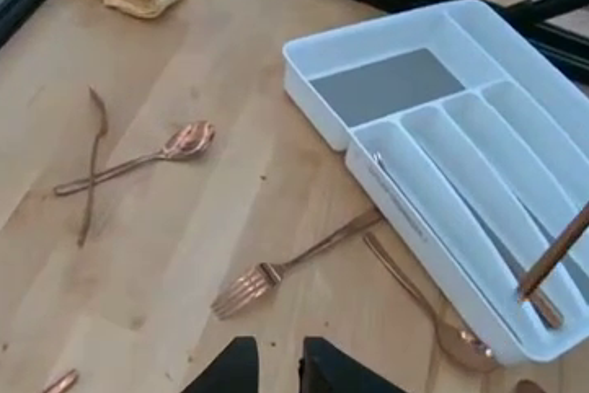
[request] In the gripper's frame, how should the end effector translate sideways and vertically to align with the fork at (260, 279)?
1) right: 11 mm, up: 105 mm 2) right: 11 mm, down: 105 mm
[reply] 2
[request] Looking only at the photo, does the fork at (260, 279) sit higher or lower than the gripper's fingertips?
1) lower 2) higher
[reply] 2
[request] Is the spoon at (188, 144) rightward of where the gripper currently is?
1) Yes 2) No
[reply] 2
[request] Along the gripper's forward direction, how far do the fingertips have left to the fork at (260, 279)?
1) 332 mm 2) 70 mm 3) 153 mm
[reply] 1
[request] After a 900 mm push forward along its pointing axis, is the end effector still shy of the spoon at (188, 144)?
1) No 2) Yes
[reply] 1
